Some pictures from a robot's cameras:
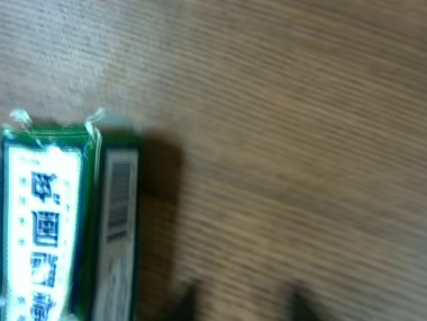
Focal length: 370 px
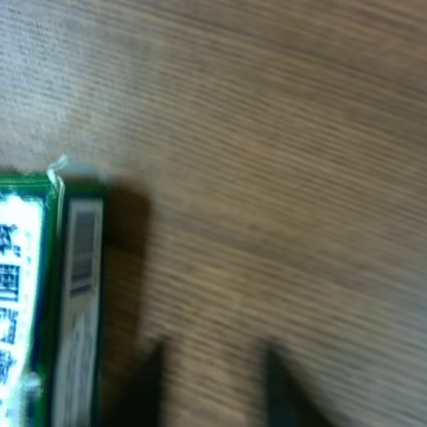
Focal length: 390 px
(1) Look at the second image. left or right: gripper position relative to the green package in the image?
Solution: right
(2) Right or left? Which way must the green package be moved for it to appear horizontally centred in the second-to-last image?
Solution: right
